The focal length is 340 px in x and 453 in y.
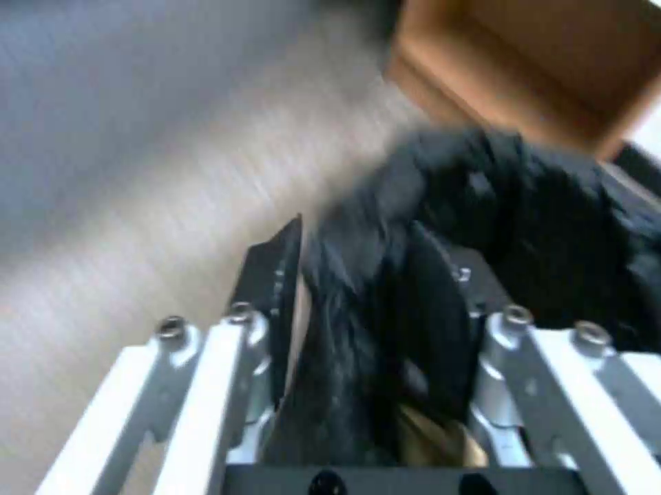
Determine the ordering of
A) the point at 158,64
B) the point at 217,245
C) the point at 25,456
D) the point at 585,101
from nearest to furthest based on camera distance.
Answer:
1. the point at 25,456
2. the point at 158,64
3. the point at 217,245
4. the point at 585,101

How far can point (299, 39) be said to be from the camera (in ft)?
2.184

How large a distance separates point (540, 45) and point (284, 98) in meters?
0.602

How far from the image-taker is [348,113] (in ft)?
2.181

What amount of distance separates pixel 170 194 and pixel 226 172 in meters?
0.087

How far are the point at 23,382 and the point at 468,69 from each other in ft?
2.643

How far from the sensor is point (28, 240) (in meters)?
0.357

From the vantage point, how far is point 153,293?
411 mm

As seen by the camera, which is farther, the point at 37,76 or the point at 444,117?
the point at 444,117

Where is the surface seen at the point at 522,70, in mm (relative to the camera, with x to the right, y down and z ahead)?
(431, -295, 751)

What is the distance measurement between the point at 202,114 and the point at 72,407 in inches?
12.81

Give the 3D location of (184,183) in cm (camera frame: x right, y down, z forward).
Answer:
(-22.0, -7.0, 50.4)

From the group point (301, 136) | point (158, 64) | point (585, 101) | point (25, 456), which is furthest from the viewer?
point (585, 101)

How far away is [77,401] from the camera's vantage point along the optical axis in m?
0.339

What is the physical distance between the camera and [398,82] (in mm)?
723

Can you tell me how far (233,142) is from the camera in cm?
56.6

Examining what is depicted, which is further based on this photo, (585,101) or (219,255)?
(585,101)

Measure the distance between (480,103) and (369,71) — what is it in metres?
0.244

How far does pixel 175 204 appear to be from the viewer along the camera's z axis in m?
0.481

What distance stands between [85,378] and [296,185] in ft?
1.089

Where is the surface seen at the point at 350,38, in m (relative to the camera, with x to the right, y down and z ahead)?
(0.047, -0.375, 0.813)

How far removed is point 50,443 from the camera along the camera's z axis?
31.8 cm

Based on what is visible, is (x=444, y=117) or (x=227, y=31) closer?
(x=227, y=31)
